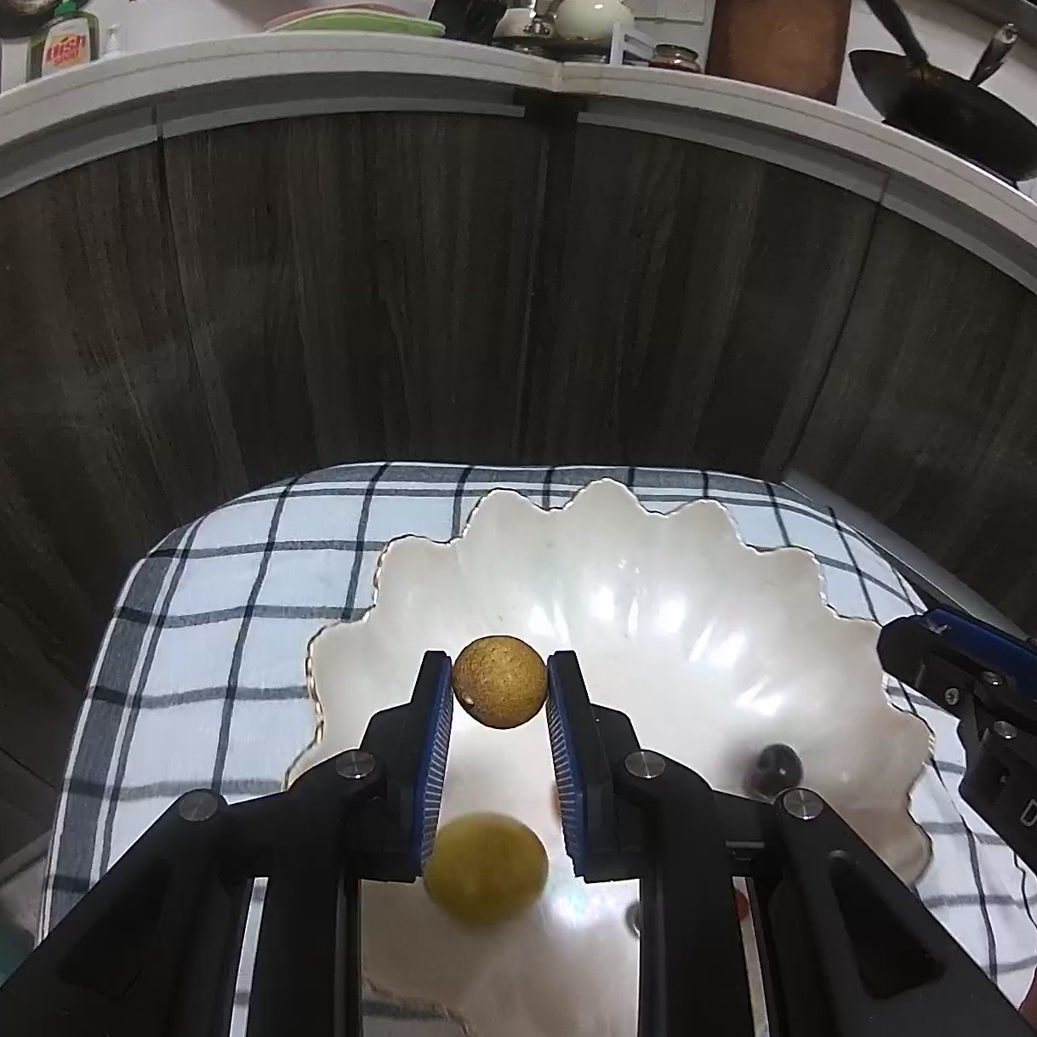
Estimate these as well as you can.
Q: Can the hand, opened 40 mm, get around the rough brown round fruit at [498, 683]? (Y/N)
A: Y.
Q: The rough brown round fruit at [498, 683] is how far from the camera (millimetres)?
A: 109 mm.
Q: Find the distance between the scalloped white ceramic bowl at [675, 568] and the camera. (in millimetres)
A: 282 mm.
